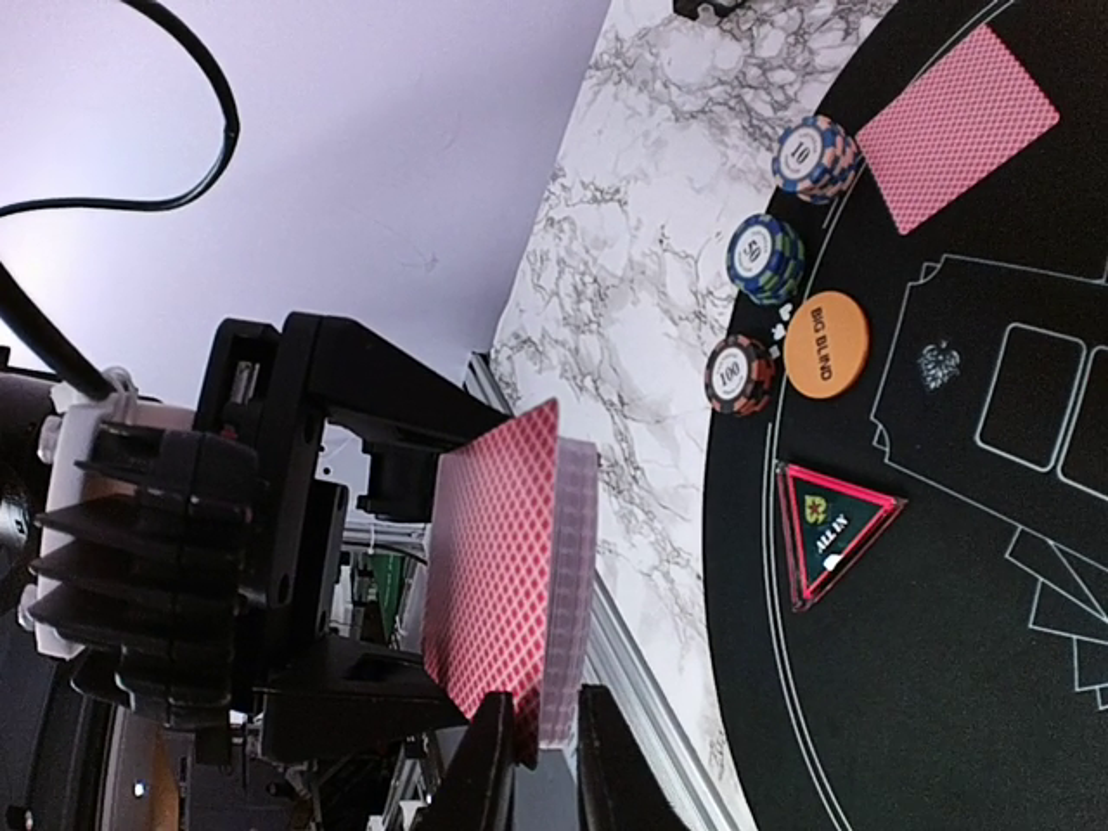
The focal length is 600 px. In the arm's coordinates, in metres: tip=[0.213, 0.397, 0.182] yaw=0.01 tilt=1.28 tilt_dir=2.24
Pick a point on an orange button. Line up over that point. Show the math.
Orange button: pixel (828, 329)
Where the gripper would land: (973, 636)
Gap right in the image: about -0.038 m
Gap up in the image: about 0.139 m
Image right, in the arm's axes = (cos(yaw), sin(yaw)) = (cos(0.01), sin(0.01)) = (1.000, 0.010)
Image up, in the arm's axes = (-sin(yaw), cos(yaw)) = (-0.010, 1.000)
Move = gap right * image right + gap up * image up = -0.038 * (1.000, 0.010) + 0.139 * (-0.010, 1.000) = (-0.039, 0.139) m
New position = tip + move = (0.213, 0.397) + (-0.039, 0.139) = (0.174, 0.536) m
Distance to move = sqrt((-0.039)^2 + 0.139^2) = 0.144 m
Lined up before moving (within 0.02 m)? 0.144 >= 0.02, so no
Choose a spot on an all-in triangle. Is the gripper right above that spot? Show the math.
All-in triangle: pixel (833, 518)
Where the gripper would land: (973, 636)
Gap right in the image: about -0.054 m
Gap up in the image: about 0.058 m
Image right, in the arm's axes = (cos(yaw), sin(yaw)) = (cos(0.01), sin(0.01)) = (1.000, 0.010)
Image up, in the arm's axes = (-sin(yaw), cos(yaw)) = (-0.010, 1.000)
Move = gap right * image right + gap up * image up = -0.054 * (1.000, 0.010) + 0.058 * (-0.010, 1.000) = (-0.055, 0.057) m
New position = tip + move = (0.213, 0.397) + (-0.055, 0.057) = (0.158, 0.454) m
Distance to move = sqrt((-0.055)^2 + 0.057^2) = 0.079 m
Lined up (within 0.02 m)? 0.079 >= 0.02, so no
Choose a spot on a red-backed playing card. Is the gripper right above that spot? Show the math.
Red-backed playing card: pixel (975, 111)
Where the gripper would land: (973, 636)
Gap right in the image: about 0.070 m
Gap up in the image: about 0.190 m
Image right, in the arm's axes = (cos(yaw), sin(yaw)) = (cos(0.01), sin(0.01)) = (1.000, 0.010)
Image up, in the arm's axes = (-sin(yaw), cos(yaw)) = (-0.010, 1.000)
Move = gap right * image right + gap up * image up = 0.070 * (1.000, 0.010) + 0.190 * (-0.010, 1.000) = (0.068, 0.191) m
New position = tip + move = (0.213, 0.397) + (0.068, 0.191) = (0.281, 0.588) m
Distance to move = sqrt(0.068^2 + 0.191^2) = 0.203 m
Lined up (within 0.02 m)? 0.203 >= 0.02, so no
